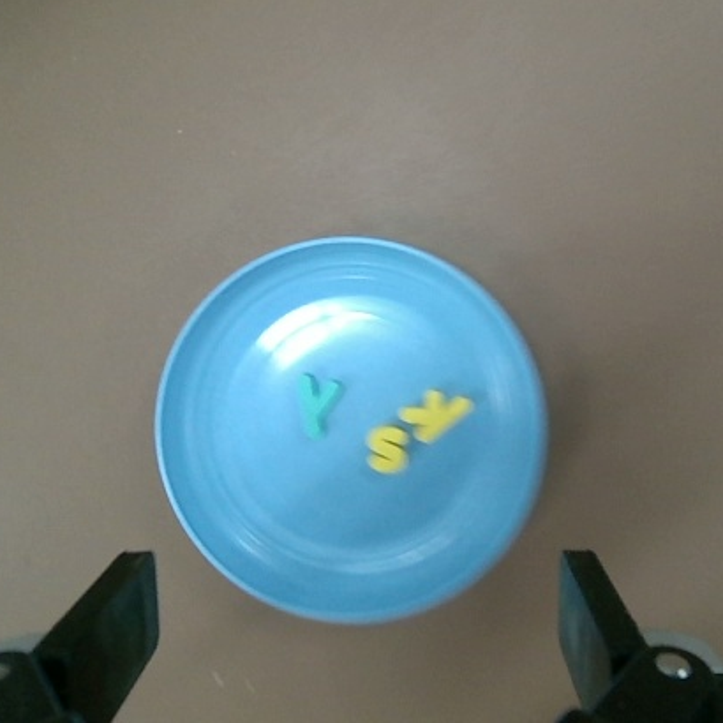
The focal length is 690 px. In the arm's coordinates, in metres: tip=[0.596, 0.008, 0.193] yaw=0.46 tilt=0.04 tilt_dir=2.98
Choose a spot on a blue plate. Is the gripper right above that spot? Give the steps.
Blue plate: pixel (353, 422)
Spot straight below the gripper: (397, 400)
Gap right in the image ~ -0.024 m
Gap up in the image ~ -0.012 m
Image right, in the arm's axes = (cos(yaw), sin(yaw)) = (cos(0.46), sin(0.46)) = (0.896, 0.444)
Image up, in the arm's axes = (-sin(yaw), cos(yaw)) = (-0.444, 0.896)
Move = gap right * image right + gap up * image up = -0.024 * (0.896, 0.444) + (-0.012) * (-0.444, 0.896) = (-0.016, -0.021) m
Target = tip + move = (0.596, 0.008) + (-0.016, -0.021) = (0.580, -0.013) m
Distance to move = sqrt((-0.016)**2 + (-0.021)**2) = 0.026 m
Lined up (within 0.02 m)? 0.026 >= 0.02, so no
